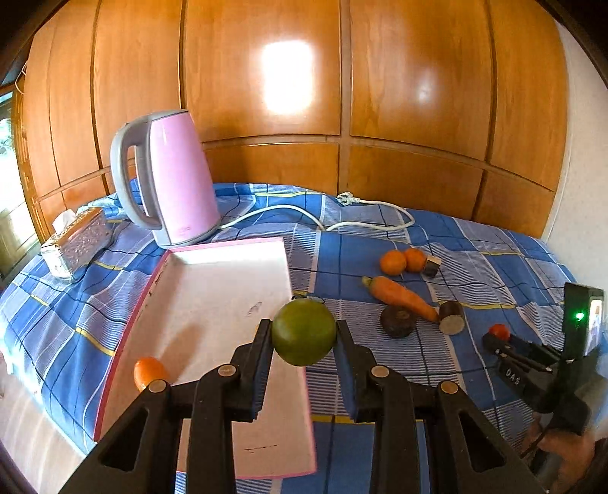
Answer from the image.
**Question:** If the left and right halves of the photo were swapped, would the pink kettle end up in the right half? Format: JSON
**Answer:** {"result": "yes"}

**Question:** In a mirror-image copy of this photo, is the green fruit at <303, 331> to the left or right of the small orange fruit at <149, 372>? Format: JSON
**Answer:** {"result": "left"}

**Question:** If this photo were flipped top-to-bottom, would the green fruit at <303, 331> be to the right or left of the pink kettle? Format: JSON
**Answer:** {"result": "right"}

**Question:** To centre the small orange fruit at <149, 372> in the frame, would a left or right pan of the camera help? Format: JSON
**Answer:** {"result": "left"}

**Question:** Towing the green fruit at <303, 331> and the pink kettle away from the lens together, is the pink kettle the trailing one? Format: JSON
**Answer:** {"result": "no"}

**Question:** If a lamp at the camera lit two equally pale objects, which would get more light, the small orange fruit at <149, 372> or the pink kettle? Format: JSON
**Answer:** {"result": "the small orange fruit"}

